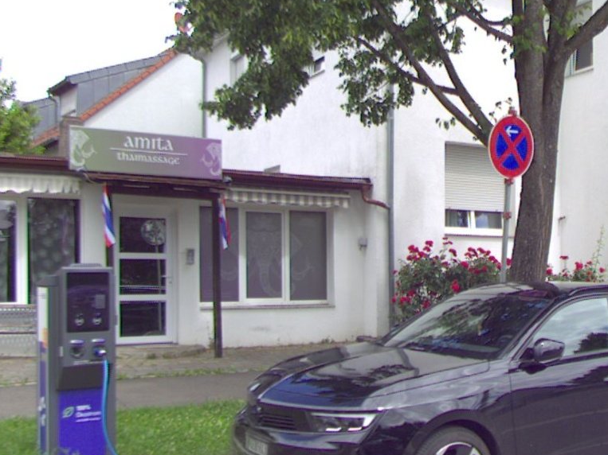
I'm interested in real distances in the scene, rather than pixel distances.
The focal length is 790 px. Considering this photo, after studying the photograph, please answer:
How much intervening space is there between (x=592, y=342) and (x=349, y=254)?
28.2ft

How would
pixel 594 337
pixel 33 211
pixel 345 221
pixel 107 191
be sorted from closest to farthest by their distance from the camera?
1. pixel 594 337
2. pixel 107 191
3. pixel 33 211
4. pixel 345 221

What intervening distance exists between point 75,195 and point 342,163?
196 inches

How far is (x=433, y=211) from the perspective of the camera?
14.6 m

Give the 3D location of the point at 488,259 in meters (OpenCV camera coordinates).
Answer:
(3.13, 0.51, 13.10)

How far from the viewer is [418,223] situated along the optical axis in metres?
14.4

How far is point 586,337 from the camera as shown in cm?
614

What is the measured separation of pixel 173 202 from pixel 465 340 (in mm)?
7538

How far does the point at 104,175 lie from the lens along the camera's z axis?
36.3ft

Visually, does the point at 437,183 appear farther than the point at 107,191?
Yes

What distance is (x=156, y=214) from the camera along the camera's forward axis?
13.0 meters

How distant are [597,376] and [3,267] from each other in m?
9.49

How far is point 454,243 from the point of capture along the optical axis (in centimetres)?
1475

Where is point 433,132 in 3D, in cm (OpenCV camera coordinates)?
(244, -171, 1465)

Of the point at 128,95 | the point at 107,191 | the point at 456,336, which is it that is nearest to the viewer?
the point at 456,336

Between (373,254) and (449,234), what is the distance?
5.38 ft

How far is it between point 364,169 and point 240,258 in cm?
276

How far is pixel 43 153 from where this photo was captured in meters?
12.0

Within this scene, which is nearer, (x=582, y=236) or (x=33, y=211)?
(x=33, y=211)

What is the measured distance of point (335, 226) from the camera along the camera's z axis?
14221 millimetres

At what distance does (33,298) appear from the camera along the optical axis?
12.4 m

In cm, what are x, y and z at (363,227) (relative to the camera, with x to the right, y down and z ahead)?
(112, 0, 1444)

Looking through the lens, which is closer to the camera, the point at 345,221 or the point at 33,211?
the point at 33,211
